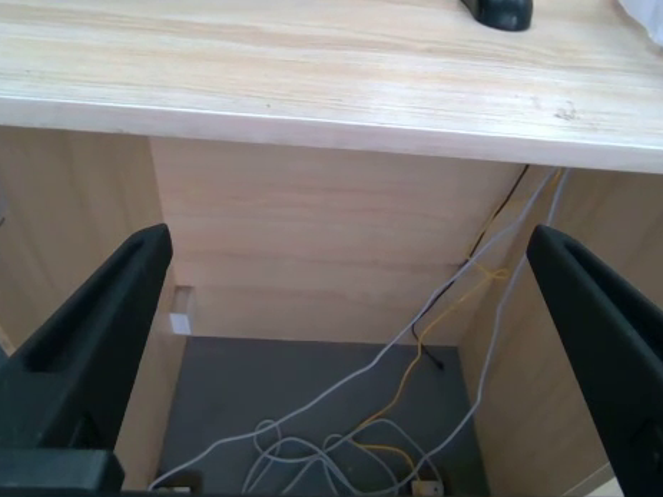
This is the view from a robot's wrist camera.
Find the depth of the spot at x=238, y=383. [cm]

The spot at x=238, y=383 sits about 111.6 centimeters away.

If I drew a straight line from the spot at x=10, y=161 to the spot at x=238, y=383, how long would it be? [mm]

The distance is about 809 millimeters.

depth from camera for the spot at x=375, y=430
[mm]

About 1086 millimeters from the camera.

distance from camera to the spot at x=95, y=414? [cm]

Roughly 8.4 centimeters.

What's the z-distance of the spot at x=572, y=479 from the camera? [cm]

I'd estimate 77.7 centimeters.

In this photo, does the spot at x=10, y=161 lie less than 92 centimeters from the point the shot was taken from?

yes

